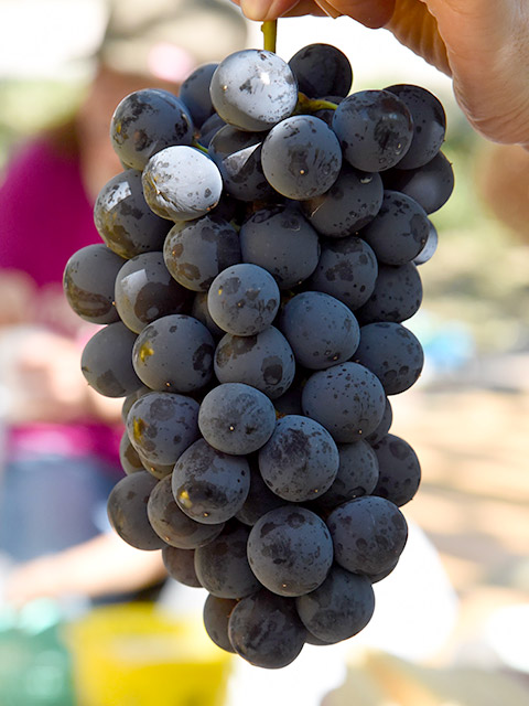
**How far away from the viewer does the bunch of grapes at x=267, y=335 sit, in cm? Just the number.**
24.0

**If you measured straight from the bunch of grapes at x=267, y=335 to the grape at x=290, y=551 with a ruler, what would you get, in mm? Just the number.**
44

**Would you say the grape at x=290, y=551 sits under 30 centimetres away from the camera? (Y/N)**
Y.

